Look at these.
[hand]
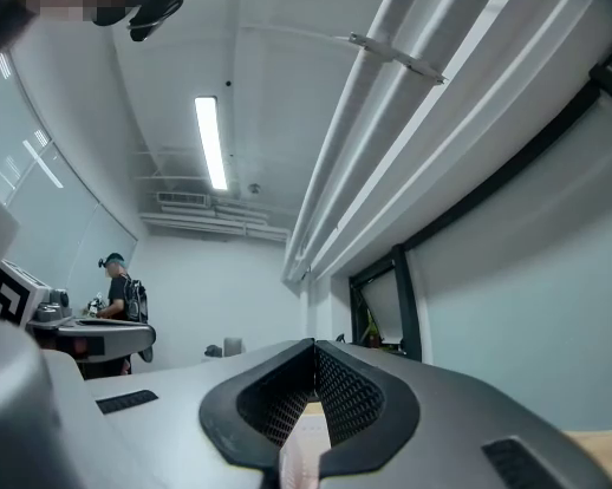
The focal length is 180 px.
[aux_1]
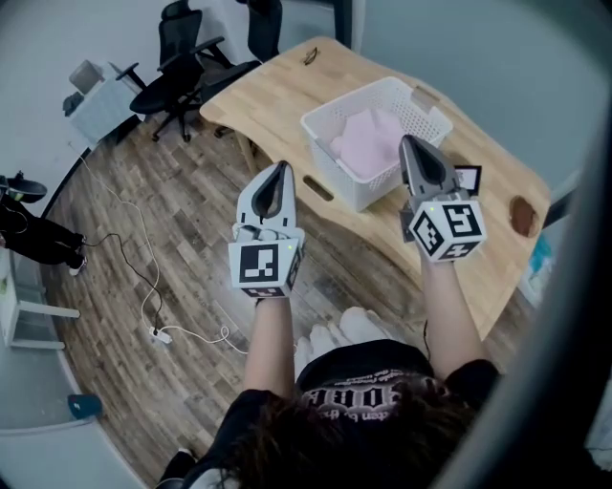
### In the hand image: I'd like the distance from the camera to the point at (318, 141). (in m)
2.11 m

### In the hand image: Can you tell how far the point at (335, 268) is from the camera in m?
2.08 m

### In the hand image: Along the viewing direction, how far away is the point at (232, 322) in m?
2.59 m

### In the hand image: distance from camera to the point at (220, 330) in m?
2.49 m

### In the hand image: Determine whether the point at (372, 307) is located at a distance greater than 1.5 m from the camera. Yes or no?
yes

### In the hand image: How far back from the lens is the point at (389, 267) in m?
1.47 m

